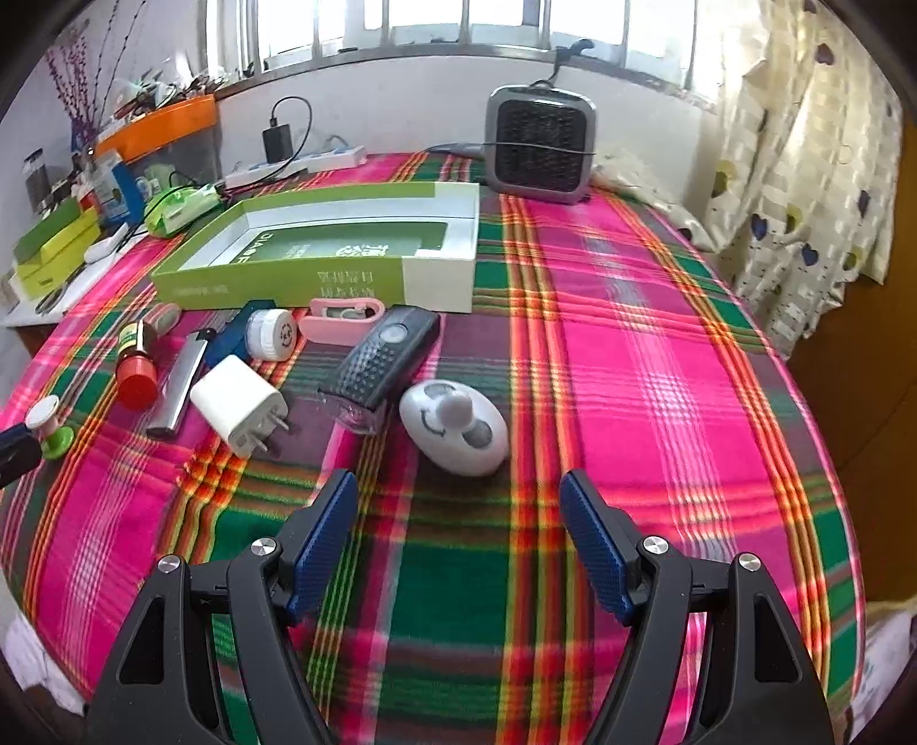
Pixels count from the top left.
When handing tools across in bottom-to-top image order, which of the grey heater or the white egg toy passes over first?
The white egg toy
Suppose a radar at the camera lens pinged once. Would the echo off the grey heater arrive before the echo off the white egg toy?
No
